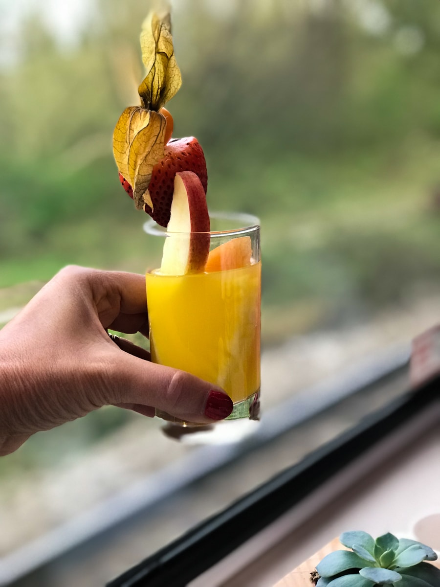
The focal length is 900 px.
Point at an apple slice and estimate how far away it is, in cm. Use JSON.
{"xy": [187, 228], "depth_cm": 43.3}
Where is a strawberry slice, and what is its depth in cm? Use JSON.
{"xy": [167, 173], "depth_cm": 42.8}
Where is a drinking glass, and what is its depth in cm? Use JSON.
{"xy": [212, 313], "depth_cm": 44.1}
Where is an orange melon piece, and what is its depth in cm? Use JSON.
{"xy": [230, 255], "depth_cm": 44.4}
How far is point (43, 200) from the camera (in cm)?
53.8
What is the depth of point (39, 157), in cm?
53.0
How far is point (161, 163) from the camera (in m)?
0.426
